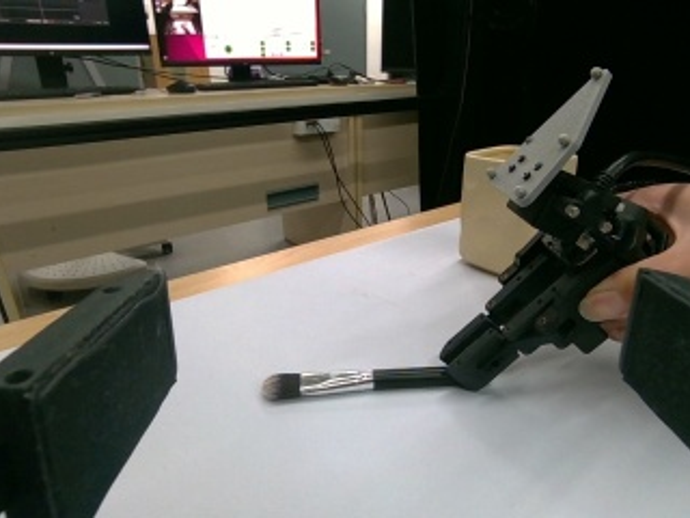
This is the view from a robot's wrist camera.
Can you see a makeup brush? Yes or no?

Yes.

